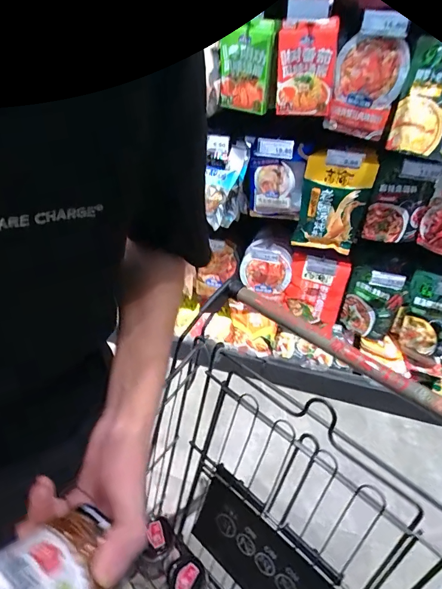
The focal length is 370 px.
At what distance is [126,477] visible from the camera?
10.72 inches

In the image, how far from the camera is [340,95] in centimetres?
94.8

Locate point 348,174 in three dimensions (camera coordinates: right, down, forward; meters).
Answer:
(0.349, -0.328, 1.019)

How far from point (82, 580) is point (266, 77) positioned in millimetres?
1035

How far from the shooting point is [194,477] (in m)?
0.64

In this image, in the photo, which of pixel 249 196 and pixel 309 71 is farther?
pixel 249 196

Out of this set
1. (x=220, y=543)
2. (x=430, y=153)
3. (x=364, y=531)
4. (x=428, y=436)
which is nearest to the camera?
(x=364, y=531)

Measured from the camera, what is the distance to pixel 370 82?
90.9 centimetres

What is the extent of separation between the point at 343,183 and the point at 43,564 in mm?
1049

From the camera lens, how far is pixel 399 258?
1181 millimetres

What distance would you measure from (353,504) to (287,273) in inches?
35.94

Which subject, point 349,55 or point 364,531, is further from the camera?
point 349,55

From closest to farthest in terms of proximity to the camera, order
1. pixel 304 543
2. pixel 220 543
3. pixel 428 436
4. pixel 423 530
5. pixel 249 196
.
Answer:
pixel 423 530 < pixel 304 543 < pixel 220 543 < pixel 249 196 < pixel 428 436

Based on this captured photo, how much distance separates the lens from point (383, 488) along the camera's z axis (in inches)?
16.43

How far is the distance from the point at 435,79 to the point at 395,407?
1067 mm

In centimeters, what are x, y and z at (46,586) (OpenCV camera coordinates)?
(-10.0, 16.7, 21.3)

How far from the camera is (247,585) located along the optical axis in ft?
1.88

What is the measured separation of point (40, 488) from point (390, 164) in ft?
3.40

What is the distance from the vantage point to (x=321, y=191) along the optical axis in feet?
3.56

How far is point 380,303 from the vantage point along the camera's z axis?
1.23m

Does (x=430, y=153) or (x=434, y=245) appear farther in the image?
(x=434, y=245)

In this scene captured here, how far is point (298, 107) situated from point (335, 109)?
10.8 centimetres

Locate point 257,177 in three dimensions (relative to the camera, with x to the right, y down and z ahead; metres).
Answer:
(0.113, -0.367, 1.164)
